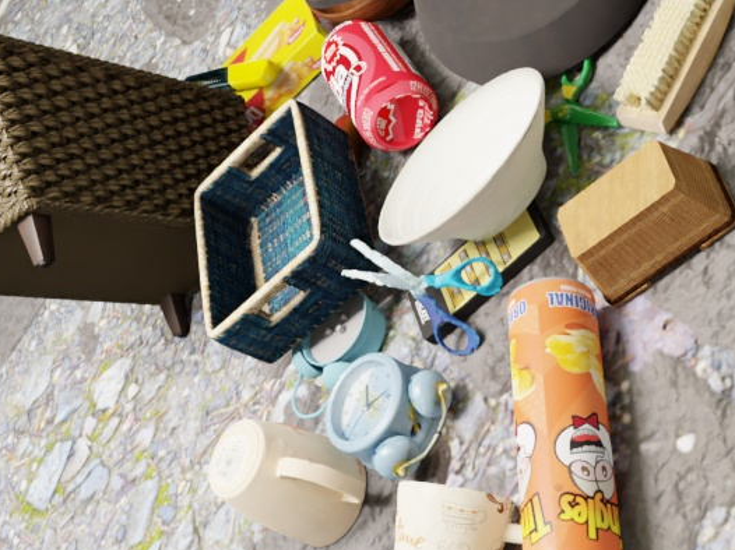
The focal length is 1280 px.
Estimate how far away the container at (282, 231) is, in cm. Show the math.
Opposite edges: (283, 105), (282, 355)
Real span across the line of sight ≈ 21.6 cm
Span in the image = √((283 - 282)² + (355 - 105)²) = 250 px
Distance from the camera = focal length · real span / span in the image = 1280 · 21.6 / 250 = 110.6 cm
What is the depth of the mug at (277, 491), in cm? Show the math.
Opposite edges: (213, 448), (360, 511)
Real span across the line of sight ≈ 12.3 cm
Span in the image = √((360 - 213)² + (511 - 448)²) = 160 px
Distance from the camera = focal length · real span / span in the image = 1280 · 12.3 / 160 = 98.4 cm
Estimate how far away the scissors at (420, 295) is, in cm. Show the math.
Opposite edges: (350, 243), (502, 286)
Real span across the line of sight ≈ 12.2 cm
Span in the image = √((502 - 350)² + (286 - 243)²) = 158 px
Distance from the camera = focal length · real span / span in the image = 1280 · 12.2 / 158 = 98.8 cm
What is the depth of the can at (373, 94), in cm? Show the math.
Opposite edges: (328, 34), (421, 141)
Real span across the line of sight ≈ 13.0 cm
Span in the image = √((421 - 328)² + (141 - 34)²) = 142 px
Distance from the camera = focal length · real span / span in the image = 1280 · 13.0 / 142 = 117.2 cm
